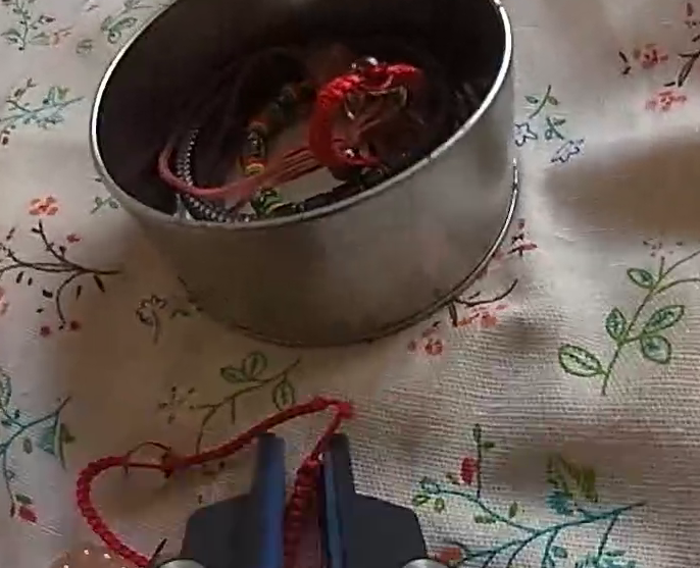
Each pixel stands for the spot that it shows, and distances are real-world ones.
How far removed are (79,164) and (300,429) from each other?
0.117 meters

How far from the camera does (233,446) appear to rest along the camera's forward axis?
134 millimetres

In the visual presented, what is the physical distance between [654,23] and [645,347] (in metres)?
0.095

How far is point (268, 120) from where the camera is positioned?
0.585 ft

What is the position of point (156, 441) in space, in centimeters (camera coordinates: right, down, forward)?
(-4.5, 3.7, 13.9)

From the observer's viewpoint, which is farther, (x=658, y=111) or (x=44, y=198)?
(x=44, y=198)

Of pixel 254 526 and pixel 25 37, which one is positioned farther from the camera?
pixel 25 37

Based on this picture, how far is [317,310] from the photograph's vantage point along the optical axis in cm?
13.6

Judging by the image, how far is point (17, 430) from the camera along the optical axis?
14.0cm

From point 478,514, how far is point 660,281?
0.062m

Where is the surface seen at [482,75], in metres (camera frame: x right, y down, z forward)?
(0.031, -0.049, 0.140)

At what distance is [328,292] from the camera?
129 mm

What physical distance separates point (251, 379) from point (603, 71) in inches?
4.94

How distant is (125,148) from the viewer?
0.470 feet

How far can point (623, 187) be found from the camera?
13.8 centimetres

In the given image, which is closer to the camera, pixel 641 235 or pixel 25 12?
pixel 641 235

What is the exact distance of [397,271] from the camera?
0.128m

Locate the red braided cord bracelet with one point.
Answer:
[199,462]
